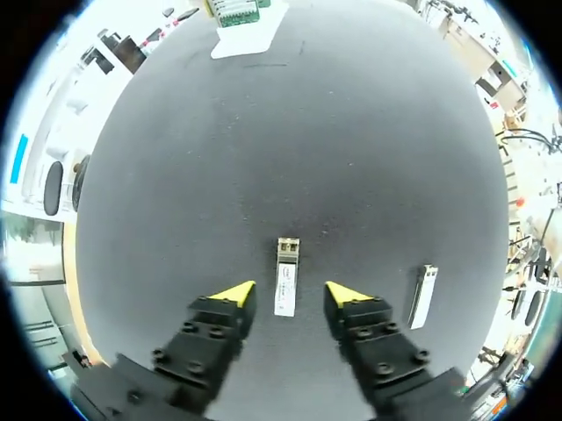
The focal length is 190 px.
[request] Any idea how far the surface at (x=319, y=225) is from the surface at (x=390, y=248) in mm? Number only.
[reply] 59
[request] How much farther than the surface at (x=406, y=256) is the surface at (x=283, y=117) from the camera in mm? Number only.
[reply] 22
[request] Looking at this photo, what's the depth of the surface at (x=390, y=248) in mm? Number only.
[reply] 124
